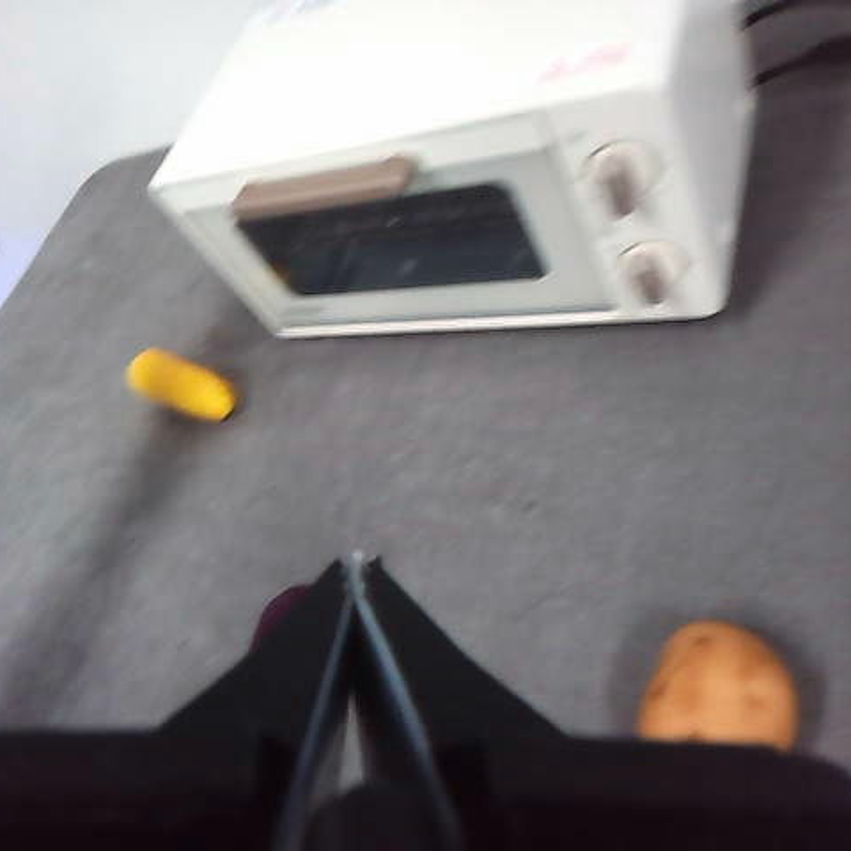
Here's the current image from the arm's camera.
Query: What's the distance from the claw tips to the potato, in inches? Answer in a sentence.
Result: That's about 12 inches.
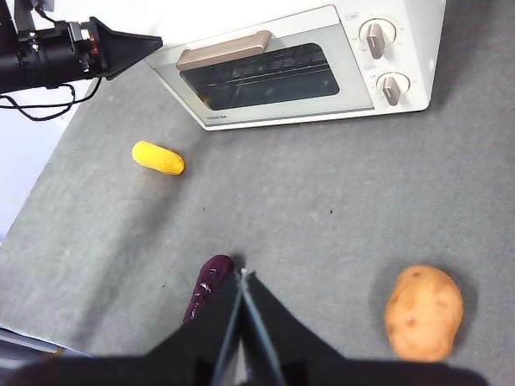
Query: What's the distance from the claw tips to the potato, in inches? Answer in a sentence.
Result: That's about 11 inches.
